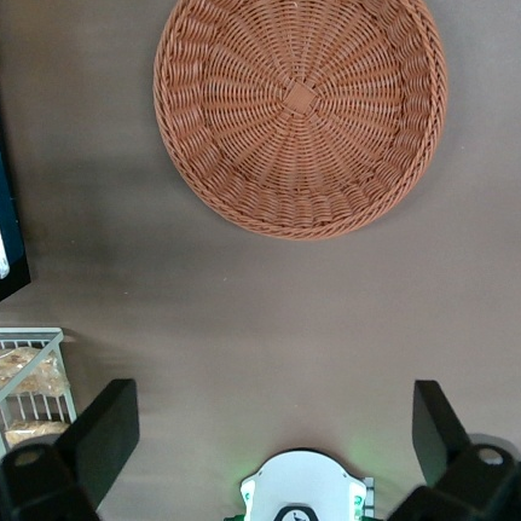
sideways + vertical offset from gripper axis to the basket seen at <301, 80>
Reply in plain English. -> The offset is 0.001 metres right and 0.161 metres up.
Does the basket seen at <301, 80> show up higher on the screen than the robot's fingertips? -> Yes.
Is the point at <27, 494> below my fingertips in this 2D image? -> Yes.
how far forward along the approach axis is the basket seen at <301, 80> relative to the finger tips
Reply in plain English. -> It's 0.370 metres.
